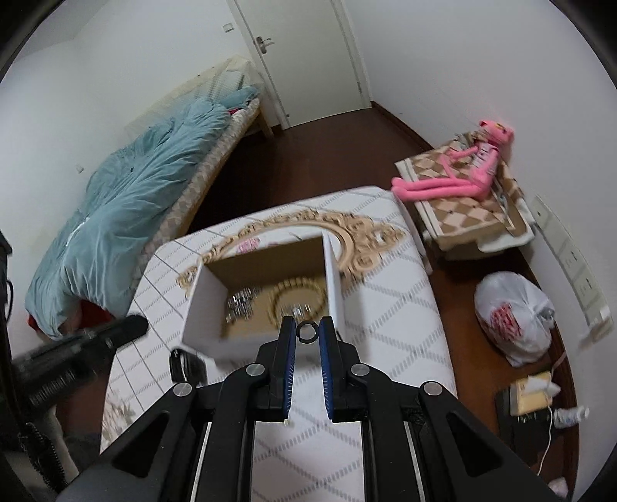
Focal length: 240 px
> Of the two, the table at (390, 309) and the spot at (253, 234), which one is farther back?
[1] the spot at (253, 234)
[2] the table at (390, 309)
[1] the spot at (253, 234)
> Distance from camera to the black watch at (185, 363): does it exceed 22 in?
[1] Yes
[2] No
[2] No
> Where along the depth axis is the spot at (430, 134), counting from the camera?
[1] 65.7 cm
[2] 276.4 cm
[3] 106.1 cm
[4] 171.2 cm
[3] 106.1 cm
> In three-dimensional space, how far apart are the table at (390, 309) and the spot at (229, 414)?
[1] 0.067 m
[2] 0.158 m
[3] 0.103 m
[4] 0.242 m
[4] 0.242 m
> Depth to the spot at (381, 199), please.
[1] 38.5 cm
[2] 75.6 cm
[1] 38.5 cm
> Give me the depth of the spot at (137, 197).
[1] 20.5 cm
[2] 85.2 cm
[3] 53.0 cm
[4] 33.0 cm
[3] 53.0 cm
